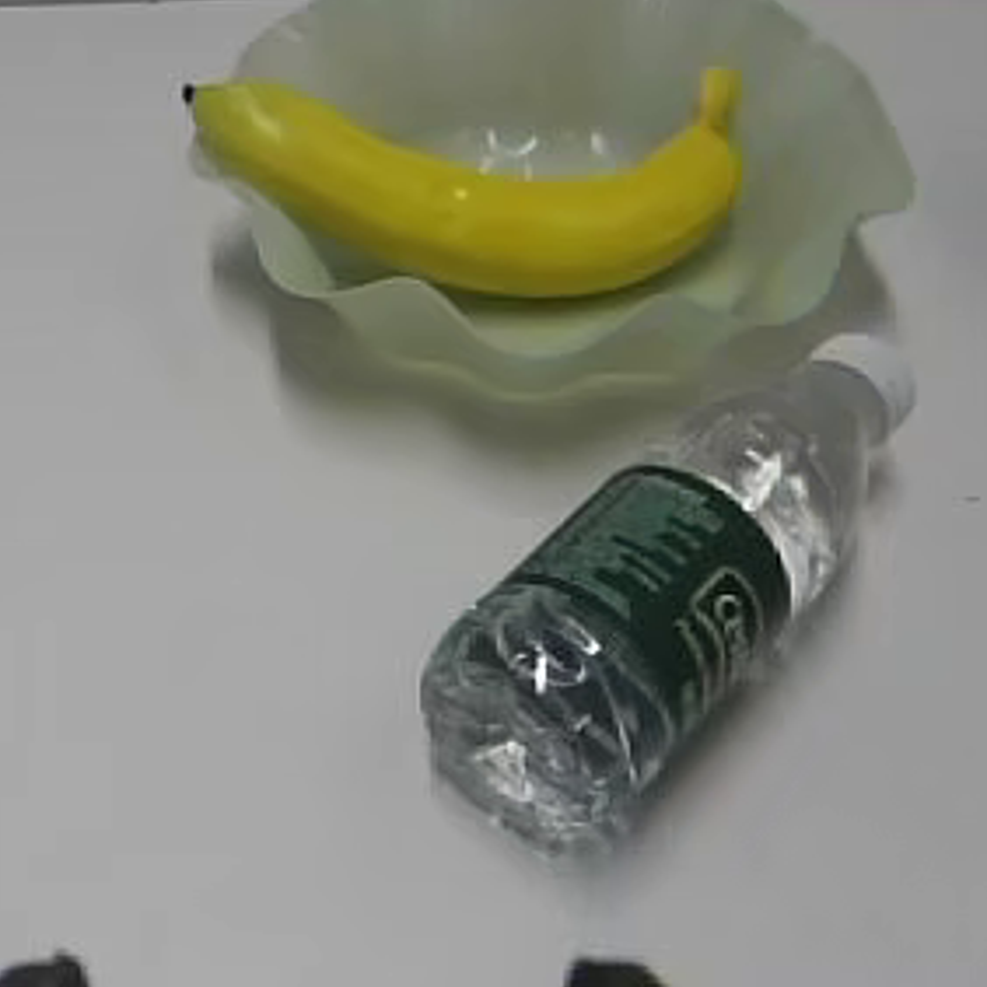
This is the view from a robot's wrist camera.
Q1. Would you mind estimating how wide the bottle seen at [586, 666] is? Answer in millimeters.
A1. 59

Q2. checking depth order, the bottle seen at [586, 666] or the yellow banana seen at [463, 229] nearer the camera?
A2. bottle

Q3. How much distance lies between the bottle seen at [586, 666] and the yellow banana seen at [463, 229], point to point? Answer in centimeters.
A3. 19

